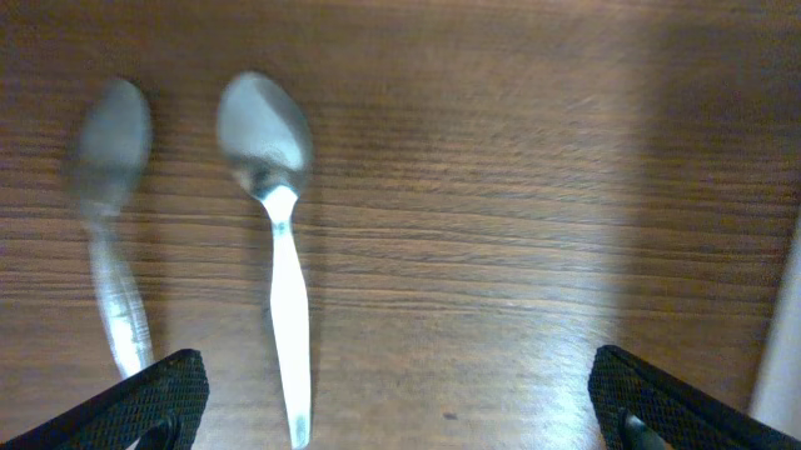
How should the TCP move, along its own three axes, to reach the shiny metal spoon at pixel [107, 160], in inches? 3.5in to the left, 1.4in up, 1.9in forward
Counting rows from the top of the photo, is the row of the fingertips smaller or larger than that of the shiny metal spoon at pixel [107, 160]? larger
